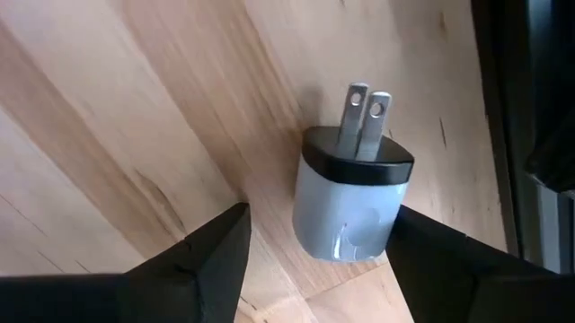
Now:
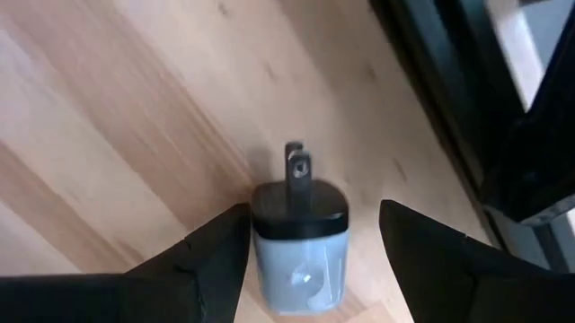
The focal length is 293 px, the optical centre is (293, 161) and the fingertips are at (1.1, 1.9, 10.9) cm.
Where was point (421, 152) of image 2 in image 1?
[469, 118]
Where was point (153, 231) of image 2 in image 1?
[178, 165]
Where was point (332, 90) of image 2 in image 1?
[400, 34]
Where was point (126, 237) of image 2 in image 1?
[146, 170]
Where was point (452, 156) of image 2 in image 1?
[497, 130]
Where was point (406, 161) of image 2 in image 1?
[450, 127]
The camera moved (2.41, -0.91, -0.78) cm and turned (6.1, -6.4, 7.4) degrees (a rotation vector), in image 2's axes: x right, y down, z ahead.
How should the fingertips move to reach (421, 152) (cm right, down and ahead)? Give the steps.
In image 1: (469, 118)
Lens distortion: small
Corrected for the turn = (469, 118) rotated by (-6.1, 6.4, -7.4) degrees = (508, 122)
Disparity in x = 508 - 421 = 87 px
Pixels from centre = 508 - 293 = 215 px
Depth = (focal length * move right - pixels from centre * move ahead) / disparity = (293 * 2.41 - 215 * (-0.78)) / 87 = (706.13 - (-167.7)) / 87 = 873.83 / 87 = 10.0 cm
Right of the camera = (x - centre x) * depth / focal length = (421 - 293) * 10.0 / 293 = 4.4 cm
Down from the camera = (y - centre y) * depth / focal length = (152 - 161) * 10.0 / 293 = -0.3 cm
From the fingertips = (right, down, depth) - fingertips = (4.4, -0.3, 10.0) - (1.1, 1.9, 10.9) = (3.3, -2.2, -0.9) cm
Between the fingers? no
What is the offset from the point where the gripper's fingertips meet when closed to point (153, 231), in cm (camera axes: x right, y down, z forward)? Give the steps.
In image 1: (178, 165)
Lens distortion: small
Corrected for the turn = (178, 165) rotated by (-6.1, 6.4, -7.4) degrees = (217, 208)
Disparity in x = 217 - 153 = 64 px
Pixels from centre = 217 - 293 = -76 px
Depth = (focal length * move right - pixels from centre * move ahead) / disparity = (293 * 2.41 - (-76) * (-0.78)) / 64 = (706.13 - 59.28) / 64 = 646.85 / 64 = 10.1 cm
Right of the camera = (x - centre x) * depth / focal length = (153 - 293) * 10.1 / 293 = -4.8 cm
Down from the camera = (y - centre y) * depth / focal length = (231 - 161) * 10.1 / 293 = 2.4 cm
From the fingertips = (right, down, depth) - fingertips = (-4.8, 2.4, 10.1) - (1.1, 1.9, 10.9) = (-5.9, 0.5, -0.8) cm
Between the fingers? no
